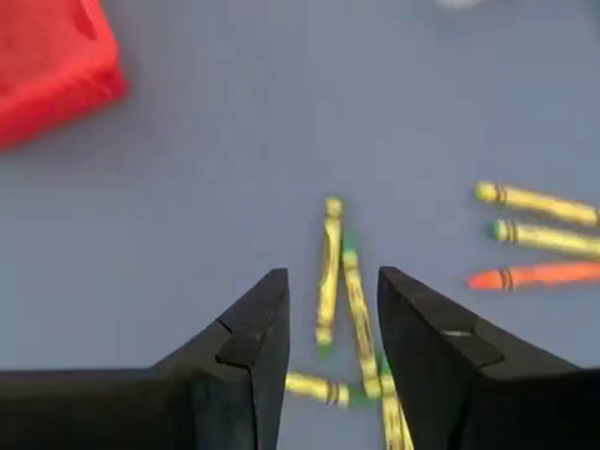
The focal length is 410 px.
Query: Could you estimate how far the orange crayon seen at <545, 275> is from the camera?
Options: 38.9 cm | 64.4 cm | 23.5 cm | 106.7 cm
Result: 23.5 cm
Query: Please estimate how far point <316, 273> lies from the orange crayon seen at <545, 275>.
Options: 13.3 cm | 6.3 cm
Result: 13.3 cm
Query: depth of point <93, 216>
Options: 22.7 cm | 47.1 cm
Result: 22.7 cm
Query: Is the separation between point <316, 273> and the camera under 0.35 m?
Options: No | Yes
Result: Yes
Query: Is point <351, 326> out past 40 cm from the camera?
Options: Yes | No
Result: No
